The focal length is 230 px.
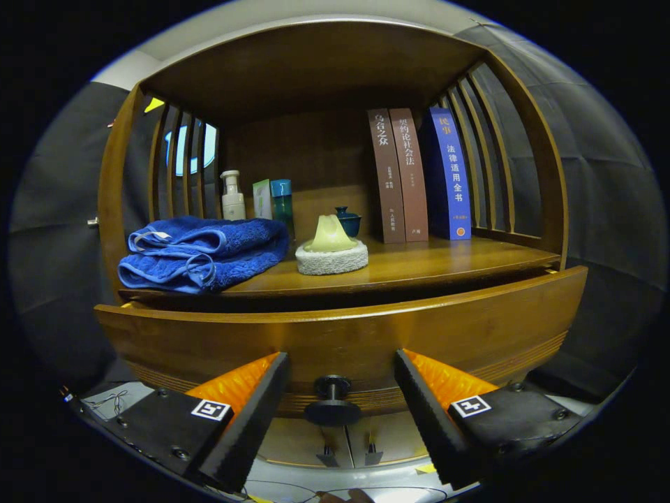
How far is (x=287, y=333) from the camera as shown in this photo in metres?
0.130

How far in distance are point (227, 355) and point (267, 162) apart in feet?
1.621

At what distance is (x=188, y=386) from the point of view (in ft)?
0.457

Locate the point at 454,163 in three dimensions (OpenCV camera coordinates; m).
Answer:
(0.190, -0.164, 0.306)

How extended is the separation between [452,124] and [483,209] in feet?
0.603

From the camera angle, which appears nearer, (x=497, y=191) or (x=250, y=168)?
(x=497, y=191)

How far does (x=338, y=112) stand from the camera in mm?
464

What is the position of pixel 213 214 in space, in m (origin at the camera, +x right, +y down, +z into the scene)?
(-0.278, -0.100, 0.465)

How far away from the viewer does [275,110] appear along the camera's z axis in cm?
43.3

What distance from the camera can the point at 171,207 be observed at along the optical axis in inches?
12.12

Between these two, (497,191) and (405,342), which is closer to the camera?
(405,342)

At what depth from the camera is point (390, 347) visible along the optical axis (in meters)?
0.130

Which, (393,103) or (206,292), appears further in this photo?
(393,103)

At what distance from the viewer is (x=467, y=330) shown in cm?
12.8

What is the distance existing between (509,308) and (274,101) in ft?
1.846

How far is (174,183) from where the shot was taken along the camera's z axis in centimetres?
31.1

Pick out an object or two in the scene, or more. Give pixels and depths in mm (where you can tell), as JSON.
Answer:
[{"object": "desk", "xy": [434, 262], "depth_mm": 214}, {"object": "folded blue towel", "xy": [200, 251]}, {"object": "drawer", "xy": [343, 335], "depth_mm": 129}]

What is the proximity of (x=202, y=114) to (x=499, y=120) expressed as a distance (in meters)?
1.018
